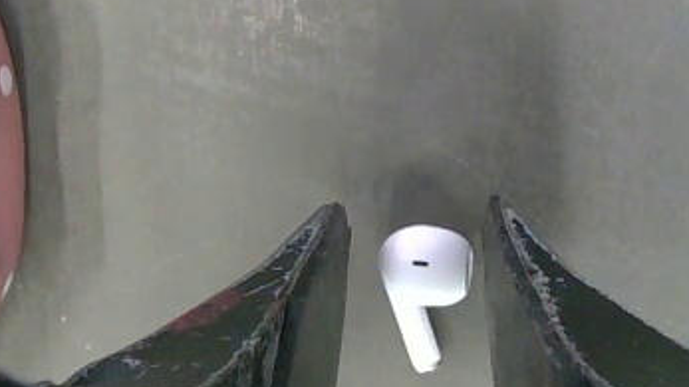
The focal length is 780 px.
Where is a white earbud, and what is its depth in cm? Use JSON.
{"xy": [425, 260], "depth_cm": 14.8}
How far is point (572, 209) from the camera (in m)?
0.147
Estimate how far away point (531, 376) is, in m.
0.087
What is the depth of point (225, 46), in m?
0.159
